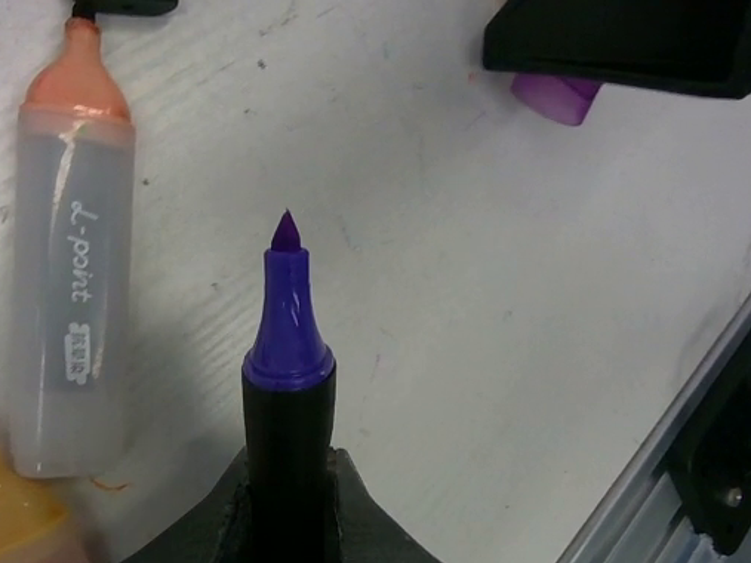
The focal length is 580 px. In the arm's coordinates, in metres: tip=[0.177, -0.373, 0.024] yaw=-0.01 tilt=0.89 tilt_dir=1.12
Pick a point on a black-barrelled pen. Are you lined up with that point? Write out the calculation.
Black-barrelled pen: pixel (288, 491)
Spot straight below the gripper: (276, 442)
Gap right in the image ~ -0.020 m (measured parallel to the ground, though from here the point appears right of the landing spot)
Gap up in the image ~ 0.002 m
Image right, in the arm's axes = (cos(yaw), sin(yaw)) = (cos(-0.01), sin(-0.01)) = (1.000, -0.010)
Image up, in the arm's axes = (-sin(yaw), cos(yaw)) = (0.010, 1.000)
Move = gap right * image right + gap up * image up = -0.020 * (1.000, -0.010) + 0.002 * (0.010, 1.000) = (-0.020, 0.002) m
Goal = tip + move = (0.177, -0.373) + (-0.020, 0.002) = (0.157, -0.371) m
Length of the move = sqrt((-0.020)**2 + 0.002**2) = 0.02010 m
Lined up (within 0.02 m)? 0.02010 >= 0.02, so no
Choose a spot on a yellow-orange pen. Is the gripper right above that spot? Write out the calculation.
Yellow-orange pen: pixel (2, 516)
Spot straight below the gripper: (276, 442)
Gap right in the image ~ -0.068 m
Gap up in the image ~ -0.008 m
Image right, in the arm's axes = (cos(yaw), sin(yaw)) = (cos(-0.01), sin(-0.01)) = (1.000, -0.010)
Image up, in the arm's axes = (-sin(yaw), cos(yaw)) = (0.010, 1.000)
Move = gap right * image right + gap up * image up = -0.068 * (1.000, -0.010) + (-0.008) * (0.010, 1.000) = (-0.068, -0.007) m
Goal = tip + move = (0.177, -0.373) + (-0.068, -0.007) = (0.109, -0.380) m
Length of the move = sqrt((-0.068)**2 + (-0.007)**2) = 0.068 m
Lined up (within 0.02 m)? 0.068 >= 0.02, so no
